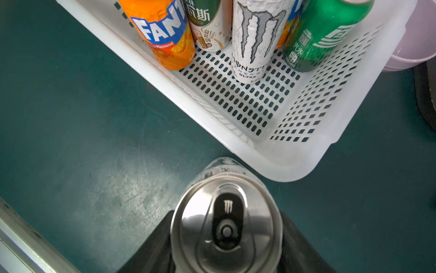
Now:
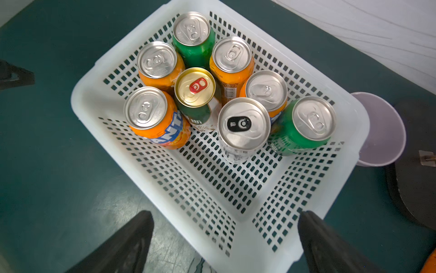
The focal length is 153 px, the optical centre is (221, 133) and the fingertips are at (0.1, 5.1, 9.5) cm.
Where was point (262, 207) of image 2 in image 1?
[280, 124]
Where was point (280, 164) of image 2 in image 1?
[298, 82]
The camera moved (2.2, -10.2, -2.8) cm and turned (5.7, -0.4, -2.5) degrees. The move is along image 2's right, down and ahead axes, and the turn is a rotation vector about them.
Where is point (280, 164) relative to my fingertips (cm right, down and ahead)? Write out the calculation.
Same point in image 1: (298, 82)
Lens distortion: small, but non-square pixels can throw off triangulation
Depth by eye ≈ 29.0 cm
Right of the camera ≈ 11.0 cm
Down from the camera ≈ 5.4 cm
Offset = (right, down, depth) - fingertips = (11.0, 5.4, 29.0) - (0.1, 5.1, 9.5) = (10.9, 0.3, 19.5) cm
Between the fingers? no
